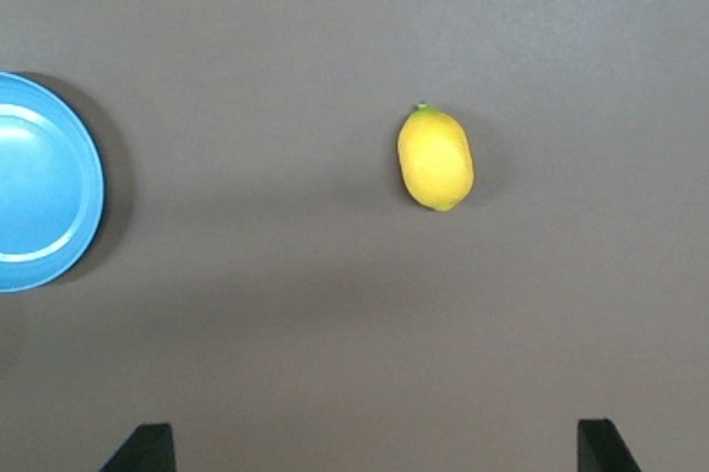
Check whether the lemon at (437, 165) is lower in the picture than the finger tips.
No.
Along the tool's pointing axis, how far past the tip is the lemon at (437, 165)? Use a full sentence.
The along-axis distance from the fingertips to the lemon at (437, 165) works out to 0.387 m.
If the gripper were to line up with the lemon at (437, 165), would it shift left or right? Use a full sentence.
The side of the gripper that the lemon at (437, 165) is on is the right.
